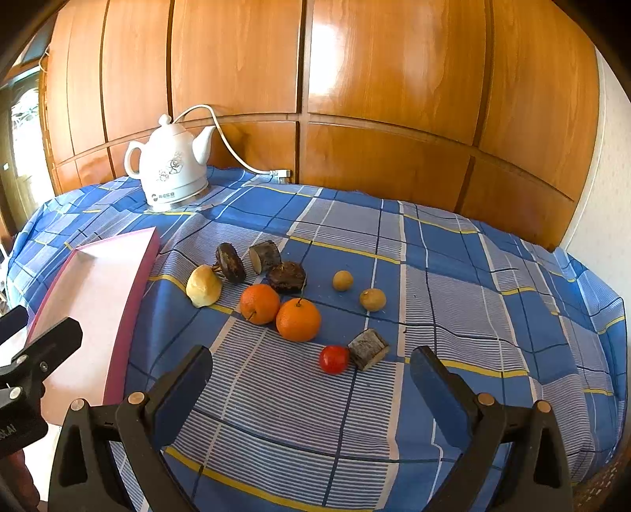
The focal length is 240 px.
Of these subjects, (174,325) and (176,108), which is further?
(176,108)

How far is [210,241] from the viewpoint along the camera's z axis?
33.8cm

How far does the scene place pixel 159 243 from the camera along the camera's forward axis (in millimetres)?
324

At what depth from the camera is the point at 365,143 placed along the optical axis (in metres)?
0.456

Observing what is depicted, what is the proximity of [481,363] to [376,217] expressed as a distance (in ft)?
1.007

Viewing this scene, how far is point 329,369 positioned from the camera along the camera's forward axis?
0.194 m

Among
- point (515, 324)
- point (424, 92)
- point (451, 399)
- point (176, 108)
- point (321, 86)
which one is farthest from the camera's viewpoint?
point (176, 108)

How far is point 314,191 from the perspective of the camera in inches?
19.49

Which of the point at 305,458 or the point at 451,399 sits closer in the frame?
the point at 451,399

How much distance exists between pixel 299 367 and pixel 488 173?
555 mm

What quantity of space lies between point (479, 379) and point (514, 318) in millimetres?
142

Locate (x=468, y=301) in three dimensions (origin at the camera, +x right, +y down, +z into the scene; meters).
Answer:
(0.214, 0.035, 0.279)

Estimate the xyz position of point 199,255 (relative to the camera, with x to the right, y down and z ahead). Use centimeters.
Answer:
(-15.5, -2.8, 31.1)

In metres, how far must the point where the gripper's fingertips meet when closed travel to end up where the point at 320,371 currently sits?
0.090

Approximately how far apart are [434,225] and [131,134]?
3.031 feet

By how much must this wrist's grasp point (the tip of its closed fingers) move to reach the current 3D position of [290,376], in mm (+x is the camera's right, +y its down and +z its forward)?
(-19, 51, 68)

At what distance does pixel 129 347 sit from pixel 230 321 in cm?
11.7

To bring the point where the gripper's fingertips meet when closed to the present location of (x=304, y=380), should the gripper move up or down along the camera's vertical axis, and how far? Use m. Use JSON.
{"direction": "down", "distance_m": 0.054}

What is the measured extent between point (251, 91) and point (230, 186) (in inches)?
9.30

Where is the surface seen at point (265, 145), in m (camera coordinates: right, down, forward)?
(-0.108, -0.307, 0.511)

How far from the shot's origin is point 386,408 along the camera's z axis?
0.177 meters

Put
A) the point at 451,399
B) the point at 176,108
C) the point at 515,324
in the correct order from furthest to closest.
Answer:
the point at 176,108, the point at 515,324, the point at 451,399

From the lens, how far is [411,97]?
0.360 m

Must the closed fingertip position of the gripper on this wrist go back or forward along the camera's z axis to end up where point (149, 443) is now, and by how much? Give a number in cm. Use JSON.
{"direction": "back", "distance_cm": 8.7}

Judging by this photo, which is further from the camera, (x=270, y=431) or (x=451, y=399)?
(x=270, y=431)

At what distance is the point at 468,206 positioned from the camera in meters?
0.470

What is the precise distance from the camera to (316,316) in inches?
8.66
